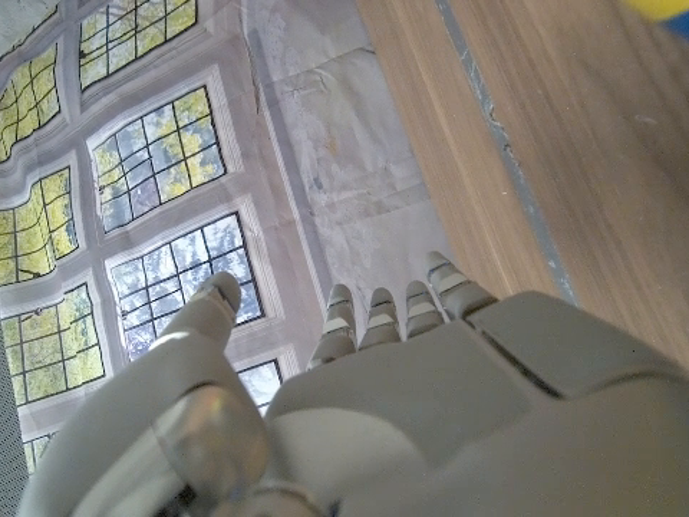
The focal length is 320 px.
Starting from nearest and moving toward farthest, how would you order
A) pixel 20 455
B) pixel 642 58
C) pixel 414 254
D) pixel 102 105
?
pixel 642 58 → pixel 414 254 → pixel 102 105 → pixel 20 455

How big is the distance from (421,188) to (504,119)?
0.922ft

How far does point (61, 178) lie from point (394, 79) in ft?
2.178

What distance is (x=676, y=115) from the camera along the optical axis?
0.119 meters

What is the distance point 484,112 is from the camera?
249 mm

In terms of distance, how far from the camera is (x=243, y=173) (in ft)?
1.732

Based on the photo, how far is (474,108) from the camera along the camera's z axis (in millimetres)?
261

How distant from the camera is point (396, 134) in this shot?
51.9cm

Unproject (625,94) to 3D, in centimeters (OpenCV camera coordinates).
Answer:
(10.9, -5.9, 13.4)

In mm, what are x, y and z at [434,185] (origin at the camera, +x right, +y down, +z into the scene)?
(123, -92, 457)

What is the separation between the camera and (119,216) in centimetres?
56.6

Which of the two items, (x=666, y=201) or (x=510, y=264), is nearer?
(x=666, y=201)

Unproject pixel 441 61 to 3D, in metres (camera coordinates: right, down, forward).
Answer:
(0.084, -0.160, 0.293)

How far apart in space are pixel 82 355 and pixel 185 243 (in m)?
0.301

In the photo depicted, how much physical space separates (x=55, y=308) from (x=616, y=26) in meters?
0.879

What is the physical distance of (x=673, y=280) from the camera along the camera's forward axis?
14.2 centimetres

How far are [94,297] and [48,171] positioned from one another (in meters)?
0.281

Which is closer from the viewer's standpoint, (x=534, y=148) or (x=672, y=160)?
(x=672, y=160)

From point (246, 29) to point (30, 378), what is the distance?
2.414 ft

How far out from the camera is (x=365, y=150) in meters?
0.519

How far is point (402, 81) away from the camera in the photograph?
432 mm

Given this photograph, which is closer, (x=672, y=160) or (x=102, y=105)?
(x=672, y=160)

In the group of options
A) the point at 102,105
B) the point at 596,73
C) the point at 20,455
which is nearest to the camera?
the point at 596,73
